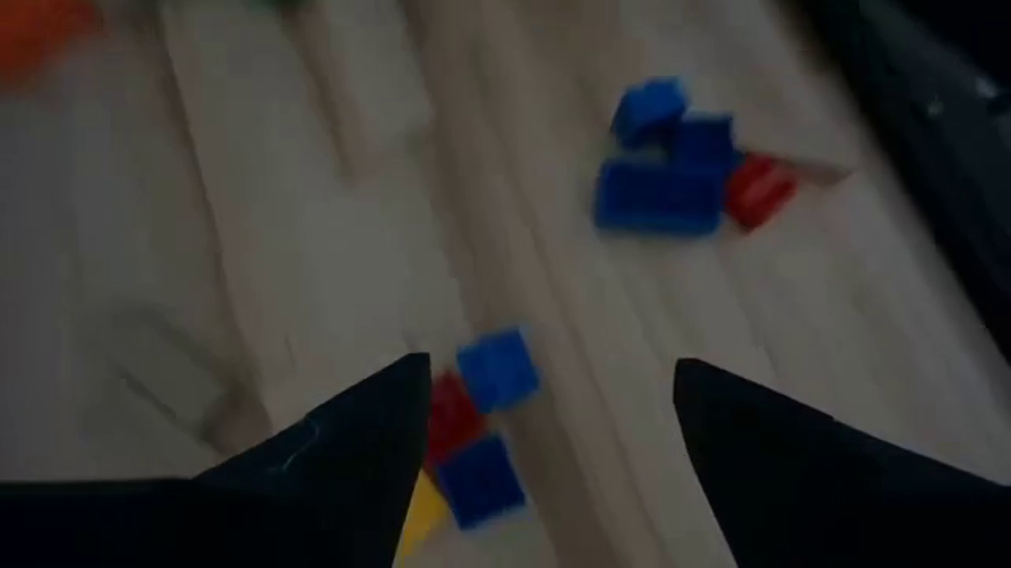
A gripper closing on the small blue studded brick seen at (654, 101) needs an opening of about 43 mm.
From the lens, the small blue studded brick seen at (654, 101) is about 275 mm away.
